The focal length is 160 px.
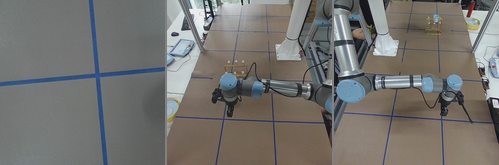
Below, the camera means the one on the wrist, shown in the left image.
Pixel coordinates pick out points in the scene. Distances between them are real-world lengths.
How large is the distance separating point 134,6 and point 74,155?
38.5cm

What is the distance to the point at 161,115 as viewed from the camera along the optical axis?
14.50 inches

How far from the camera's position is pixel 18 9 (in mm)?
397

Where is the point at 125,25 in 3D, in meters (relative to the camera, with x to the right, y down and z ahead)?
(0.104, -0.138, 0.379)

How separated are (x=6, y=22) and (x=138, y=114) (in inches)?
15.21

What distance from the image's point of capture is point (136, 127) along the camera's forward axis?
0.371 metres

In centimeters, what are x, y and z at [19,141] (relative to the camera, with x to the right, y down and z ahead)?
(-14.9, 14.1, 38.7)

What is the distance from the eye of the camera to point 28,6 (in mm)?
396

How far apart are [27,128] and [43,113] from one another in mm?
53

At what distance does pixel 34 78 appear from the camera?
0.389m

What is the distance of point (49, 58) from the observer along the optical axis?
1.272 ft

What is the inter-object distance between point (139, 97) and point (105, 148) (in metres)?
0.146

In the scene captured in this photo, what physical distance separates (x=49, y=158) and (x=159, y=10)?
44.2 centimetres

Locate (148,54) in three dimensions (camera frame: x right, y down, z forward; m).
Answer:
(0.157, -0.067, 0.374)

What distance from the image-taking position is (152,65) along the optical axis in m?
0.373

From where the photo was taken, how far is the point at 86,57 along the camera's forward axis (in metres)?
0.382

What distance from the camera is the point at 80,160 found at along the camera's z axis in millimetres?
377

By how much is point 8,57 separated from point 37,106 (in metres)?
0.137
